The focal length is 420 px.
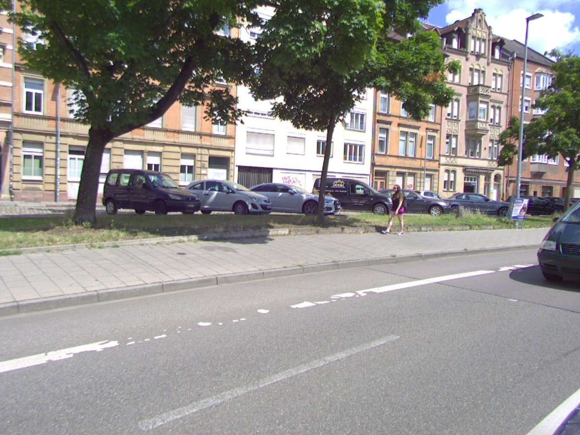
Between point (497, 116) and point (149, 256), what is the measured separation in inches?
1874

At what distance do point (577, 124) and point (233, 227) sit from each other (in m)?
19.8

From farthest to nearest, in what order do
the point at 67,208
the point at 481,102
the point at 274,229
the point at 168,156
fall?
the point at 481,102 → the point at 168,156 → the point at 274,229 → the point at 67,208

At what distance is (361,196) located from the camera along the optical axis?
2011cm

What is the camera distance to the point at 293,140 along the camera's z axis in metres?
32.7

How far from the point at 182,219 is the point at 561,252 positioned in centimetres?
947

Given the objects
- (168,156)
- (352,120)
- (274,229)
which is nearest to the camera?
(274,229)

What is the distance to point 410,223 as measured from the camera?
15.5 meters

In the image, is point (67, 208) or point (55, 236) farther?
point (67, 208)

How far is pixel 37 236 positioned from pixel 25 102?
2095cm

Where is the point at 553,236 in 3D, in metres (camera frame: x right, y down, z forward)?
(4.86, 0.32, 8.24)

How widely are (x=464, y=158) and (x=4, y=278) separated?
45251 mm

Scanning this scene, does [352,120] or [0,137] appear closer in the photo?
[0,137]

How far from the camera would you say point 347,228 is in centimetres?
1363

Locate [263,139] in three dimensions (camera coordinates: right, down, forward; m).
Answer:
(-1.98, -5.62, 31.16)

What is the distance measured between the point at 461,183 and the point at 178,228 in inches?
1572

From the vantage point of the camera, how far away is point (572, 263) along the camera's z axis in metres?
7.75

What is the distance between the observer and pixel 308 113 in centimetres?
1488

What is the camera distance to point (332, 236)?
40.8ft

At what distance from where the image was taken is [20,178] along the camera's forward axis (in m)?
22.2

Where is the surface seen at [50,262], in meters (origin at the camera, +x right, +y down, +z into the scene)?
(-4.15, 0.75, 6.94)

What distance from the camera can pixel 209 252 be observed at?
885 centimetres

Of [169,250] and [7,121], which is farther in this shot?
[7,121]
